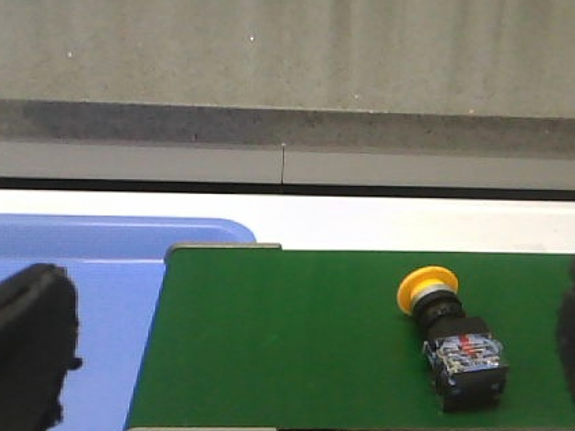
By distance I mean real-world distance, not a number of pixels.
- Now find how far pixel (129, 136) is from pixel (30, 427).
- 55.1 centimetres
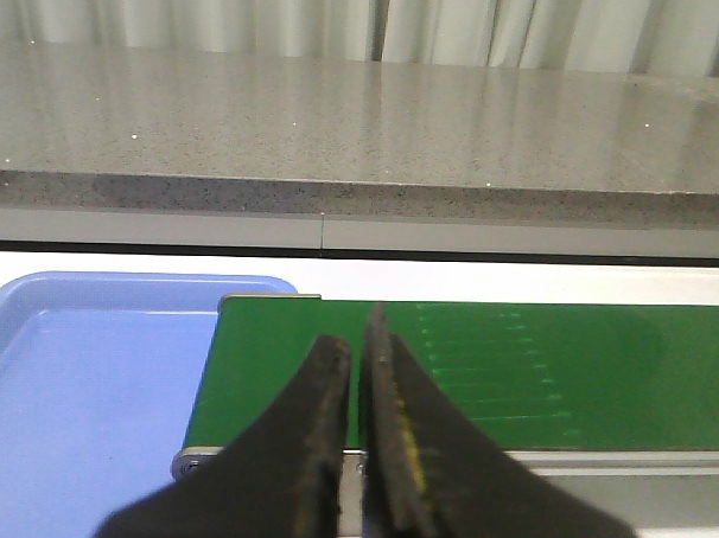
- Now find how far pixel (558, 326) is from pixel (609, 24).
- 90.9 centimetres
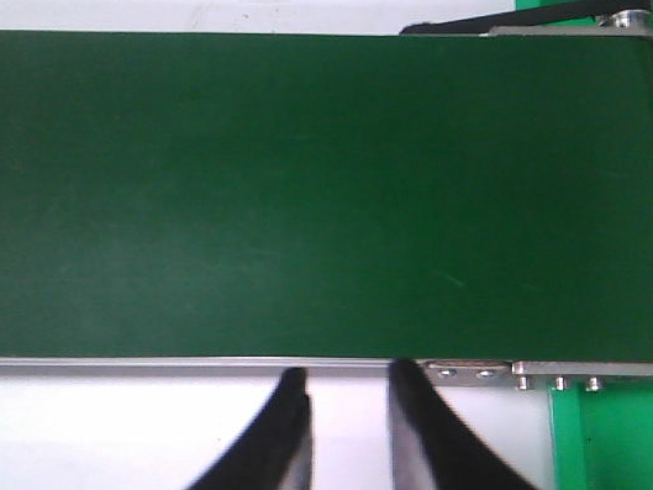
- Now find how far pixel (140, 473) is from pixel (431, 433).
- 25.4 centimetres
